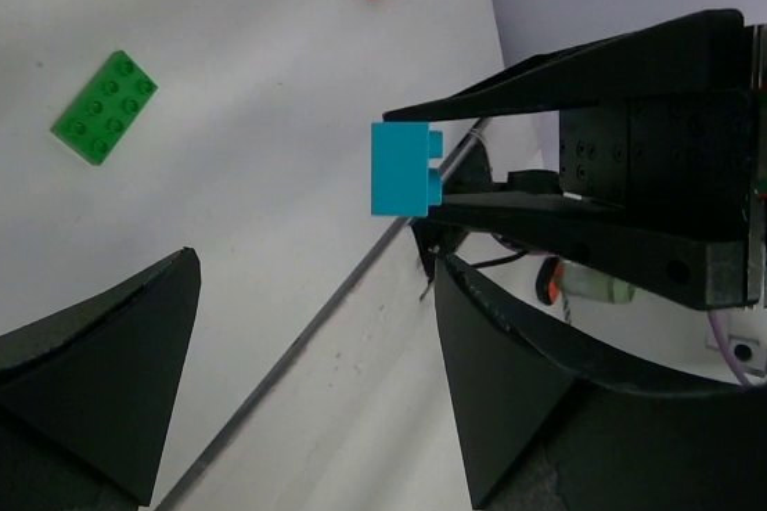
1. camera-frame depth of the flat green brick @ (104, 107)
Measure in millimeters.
~314mm
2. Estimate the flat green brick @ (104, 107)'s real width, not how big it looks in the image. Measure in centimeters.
~3.3cm
